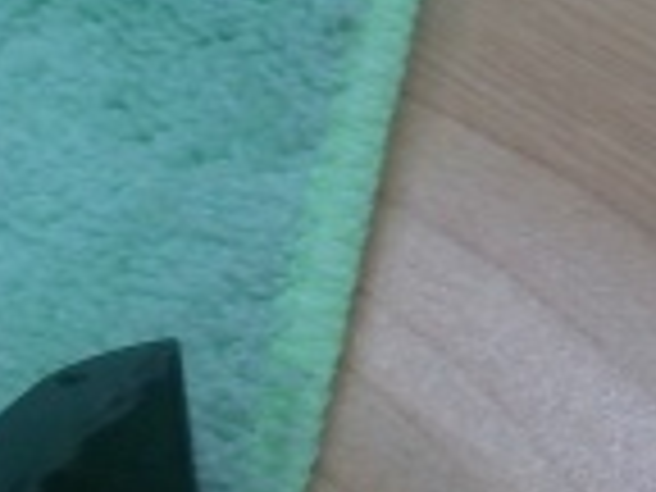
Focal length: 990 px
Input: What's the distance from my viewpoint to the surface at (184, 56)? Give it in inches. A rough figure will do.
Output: 5 in.
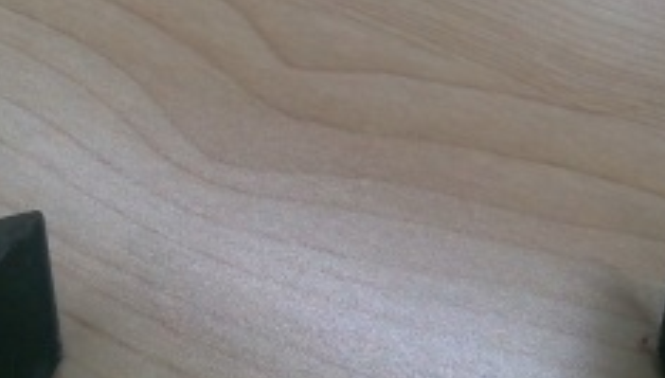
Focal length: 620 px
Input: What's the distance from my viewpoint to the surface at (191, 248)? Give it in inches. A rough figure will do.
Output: 4 in.
